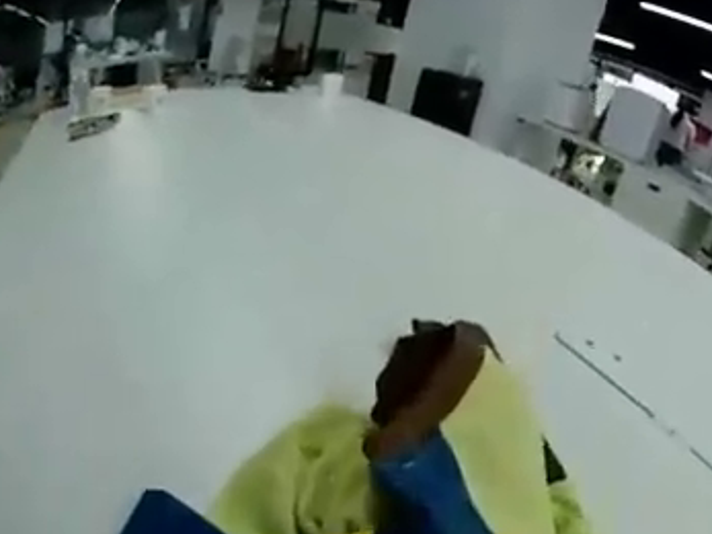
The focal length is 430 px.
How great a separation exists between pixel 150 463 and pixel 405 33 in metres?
3.52

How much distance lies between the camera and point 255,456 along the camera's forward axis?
23.7 centimetres

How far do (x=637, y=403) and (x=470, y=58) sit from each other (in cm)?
277.5

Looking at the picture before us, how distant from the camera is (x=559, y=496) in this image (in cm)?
20.7

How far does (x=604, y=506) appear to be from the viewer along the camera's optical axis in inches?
8.77

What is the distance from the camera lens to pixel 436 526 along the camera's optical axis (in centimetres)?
12.9

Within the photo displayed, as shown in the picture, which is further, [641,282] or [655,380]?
[641,282]

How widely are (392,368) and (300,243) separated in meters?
0.28

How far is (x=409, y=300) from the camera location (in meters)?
0.42

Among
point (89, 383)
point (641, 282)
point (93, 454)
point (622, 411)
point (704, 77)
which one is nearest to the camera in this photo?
point (93, 454)

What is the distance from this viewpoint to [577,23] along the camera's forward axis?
2.59 meters

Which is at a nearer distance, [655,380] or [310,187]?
[655,380]

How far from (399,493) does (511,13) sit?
2972 mm

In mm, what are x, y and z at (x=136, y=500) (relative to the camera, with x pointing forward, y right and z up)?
(201, -133, -123)

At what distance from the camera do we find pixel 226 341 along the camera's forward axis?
1.089 feet

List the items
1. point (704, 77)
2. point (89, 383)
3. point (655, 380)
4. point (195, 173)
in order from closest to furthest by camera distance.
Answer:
1. point (89, 383)
2. point (655, 380)
3. point (195, 173)
4. point (704, 77)

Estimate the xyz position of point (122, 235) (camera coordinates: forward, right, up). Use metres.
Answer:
(0.471, -0.282, 0.050)

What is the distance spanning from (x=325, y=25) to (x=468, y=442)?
22.649 feet

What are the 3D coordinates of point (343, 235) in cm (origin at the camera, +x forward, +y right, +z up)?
(52.1, -1.5, 3.8)

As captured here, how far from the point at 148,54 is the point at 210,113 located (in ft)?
16.82

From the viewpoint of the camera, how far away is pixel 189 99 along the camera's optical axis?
52.82 inches

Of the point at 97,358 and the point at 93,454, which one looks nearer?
the point at 93,454

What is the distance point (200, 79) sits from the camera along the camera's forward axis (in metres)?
5.61
